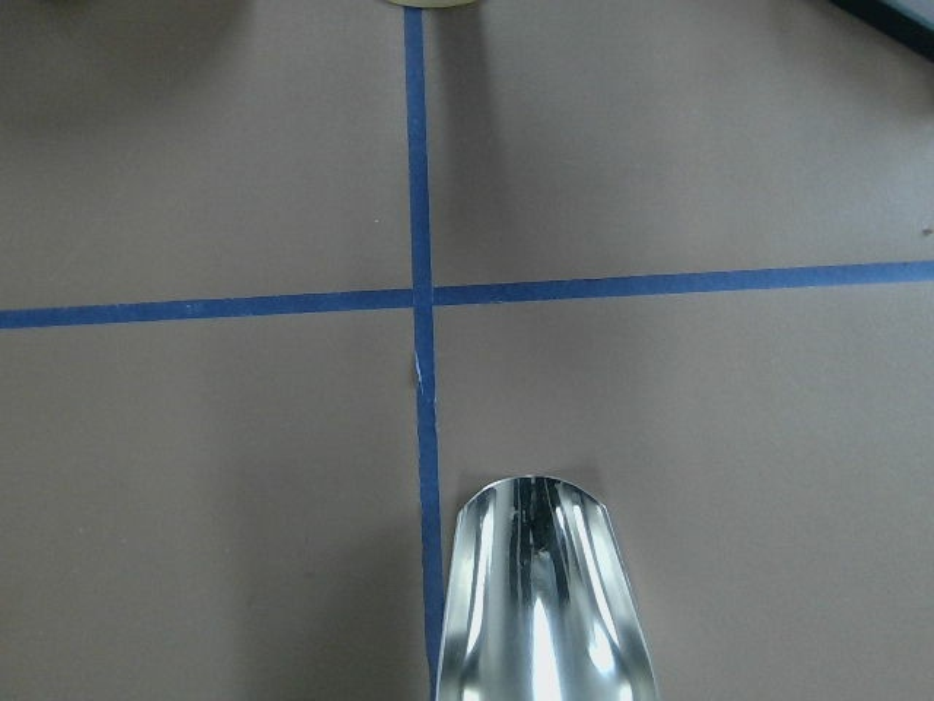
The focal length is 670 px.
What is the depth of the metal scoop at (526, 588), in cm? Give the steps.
True size ≈ 8.6 cm
Edge pixels: (447, 588), (631, 588)
Size in the image = 631 - 447 = 184 px
Distance = focal length * true size / size in the image = 670 * 8.6 / 184 = 31.3 cm
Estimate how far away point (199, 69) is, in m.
0.37
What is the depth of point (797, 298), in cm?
34.3
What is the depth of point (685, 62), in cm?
35.5
